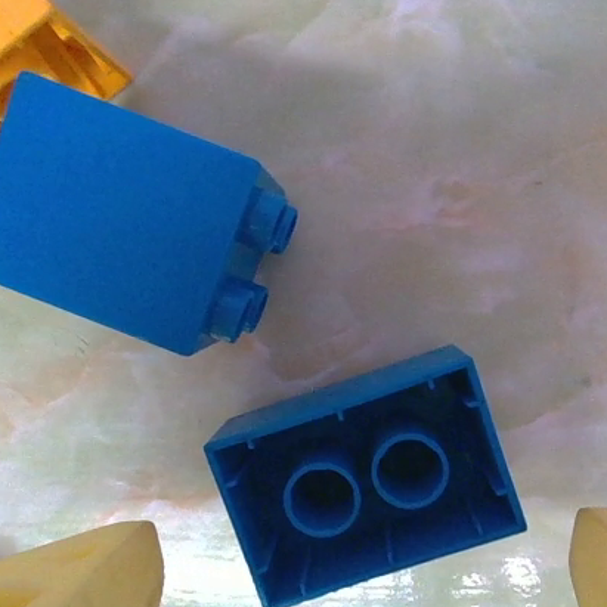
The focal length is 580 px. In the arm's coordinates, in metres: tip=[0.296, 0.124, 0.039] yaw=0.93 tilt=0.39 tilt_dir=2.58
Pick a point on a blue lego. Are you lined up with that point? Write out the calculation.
Blue lego: pixel (374, 474)
Going straight down, the gripper lands at: (366, 515)
Offset right in the picture ≈ 0.002 m
Offset up in the picture ≈ 0.009 m
Picture right, in the arm's axes = (cos(yaw), sin(yaw)) = (cos(0.93), sin(0.93)) = (0.598, 0.802)
Picture up, in the arm's axes = (-sin(yaw), cos(yaw)) = (-0.802, 0.598)
Move = offset right × picture right + offset up × picture up = 0.002 × (0.598, 0.802) + 0.009 × (-0.802, 0.598) = (-0.006, 0.007) m
Goal = tip + move = (0.296, 0.124) + (-0.006, 0.007) = (0.290, 0.131) m
Distance to move = √((-0.006)² + 0.007²) = 0.009 m
Lined up (within 0.02 m)? 0.009 < 0.02, so yes
